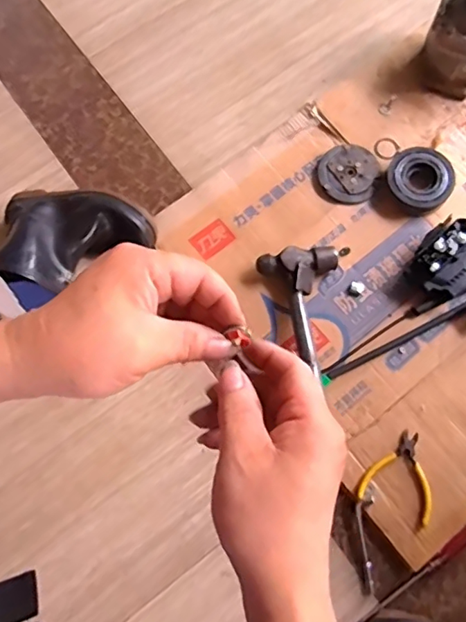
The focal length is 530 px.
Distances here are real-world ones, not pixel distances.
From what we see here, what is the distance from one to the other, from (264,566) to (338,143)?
747mm

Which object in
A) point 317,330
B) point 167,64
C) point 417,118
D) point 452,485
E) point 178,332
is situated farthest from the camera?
point 167,64

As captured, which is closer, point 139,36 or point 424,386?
point 424,386

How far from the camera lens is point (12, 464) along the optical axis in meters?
0.802

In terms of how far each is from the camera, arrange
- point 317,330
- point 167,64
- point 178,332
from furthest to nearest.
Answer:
point 167,64 > point 317,330 > point 178,332

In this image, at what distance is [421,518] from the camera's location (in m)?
0.702

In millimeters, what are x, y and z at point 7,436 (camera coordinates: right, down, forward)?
(-331, 184, 814)

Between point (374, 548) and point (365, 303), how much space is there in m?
0.344

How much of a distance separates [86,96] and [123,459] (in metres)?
0.637

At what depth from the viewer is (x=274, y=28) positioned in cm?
97.4

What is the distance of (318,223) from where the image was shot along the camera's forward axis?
0.835 metres

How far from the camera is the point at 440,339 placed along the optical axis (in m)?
0.764

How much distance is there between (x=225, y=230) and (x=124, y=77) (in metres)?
0.377

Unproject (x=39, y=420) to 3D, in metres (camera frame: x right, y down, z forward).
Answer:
(-0.284, 0.160, 0.813)

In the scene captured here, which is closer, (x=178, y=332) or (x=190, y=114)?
(x=178, y=332)

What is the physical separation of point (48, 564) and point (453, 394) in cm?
60.7

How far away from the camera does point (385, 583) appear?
2.330 feet

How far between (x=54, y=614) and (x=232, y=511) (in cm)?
61.8

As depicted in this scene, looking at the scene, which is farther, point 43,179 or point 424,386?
point 43,179

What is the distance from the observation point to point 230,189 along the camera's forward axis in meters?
0.868

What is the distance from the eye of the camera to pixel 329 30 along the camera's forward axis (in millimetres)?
960

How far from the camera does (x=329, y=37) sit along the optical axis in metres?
0.956

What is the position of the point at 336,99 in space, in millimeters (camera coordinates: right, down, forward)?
(179, -367, 890)
